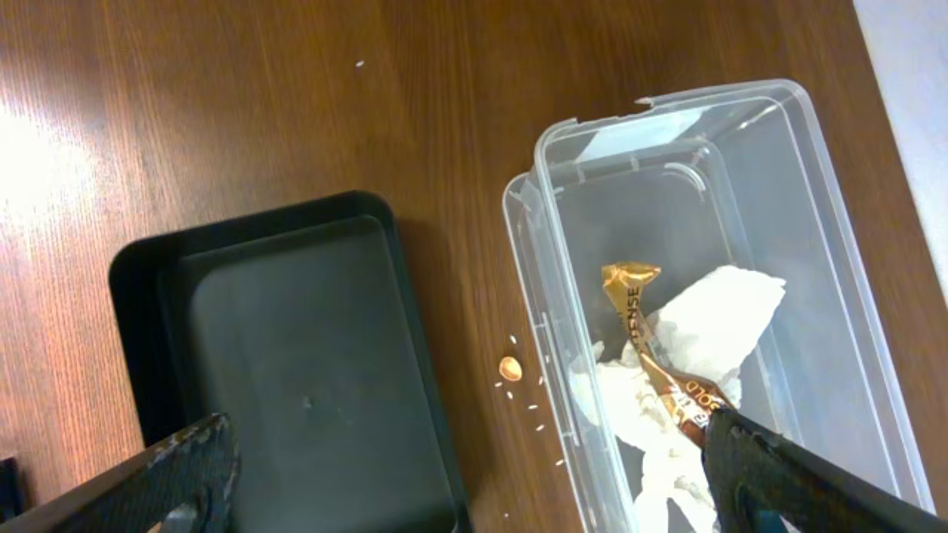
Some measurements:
- By how much should the gripper move forward to bring its tips level with the black tray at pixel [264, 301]? Use centimetres.
= 23.5
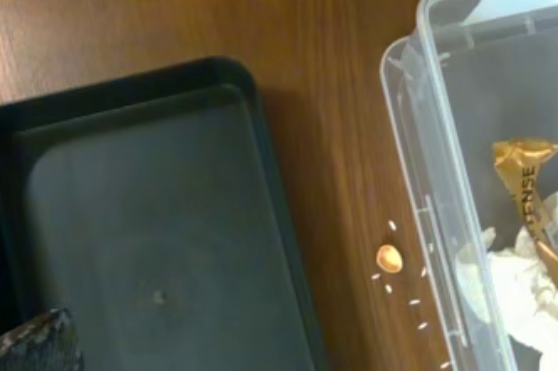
- By how much should the gripper move forward to bring its tips level with the black tray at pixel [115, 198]? Use centimetres.
= 23.0
